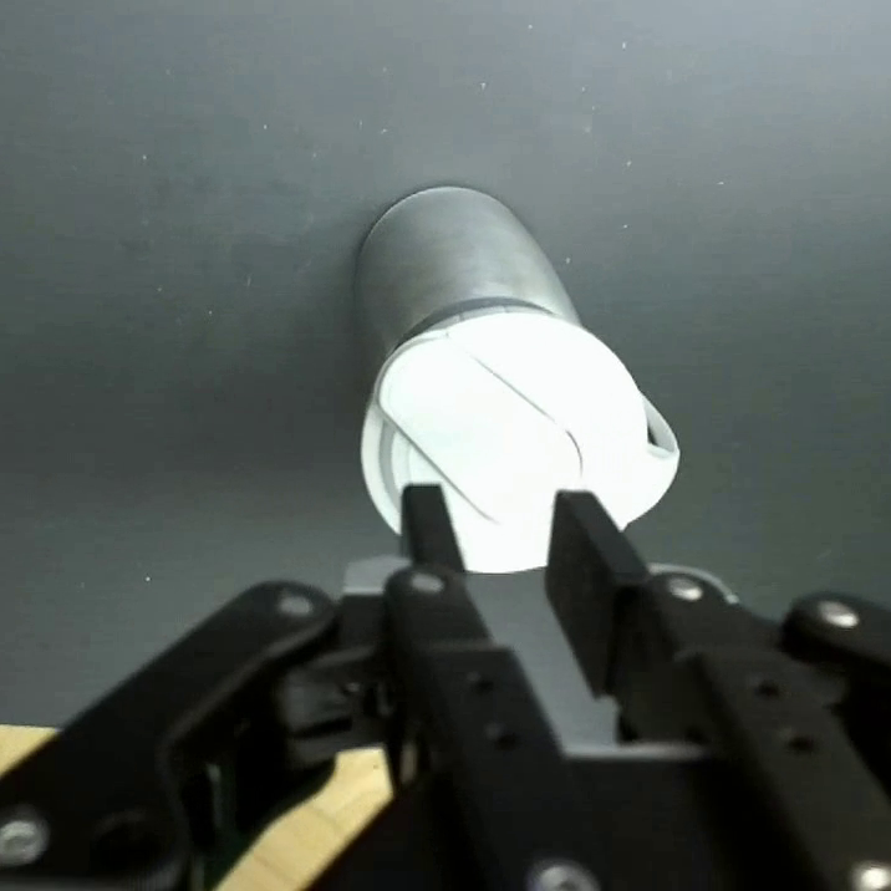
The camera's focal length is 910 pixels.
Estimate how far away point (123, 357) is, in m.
0.526
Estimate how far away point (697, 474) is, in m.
0.548
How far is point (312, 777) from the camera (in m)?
0.122
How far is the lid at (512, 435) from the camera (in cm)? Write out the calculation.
True span: about 8.6 cm
Edge pixels: (374, 501), (633, 378)
Span in the image = sqrt((633 - 374)^2 + (501 - 378)^2) = 287 px
Depth = focal length * true span / span in the image = 910 * 8.6 / 287 = 27.3 cm
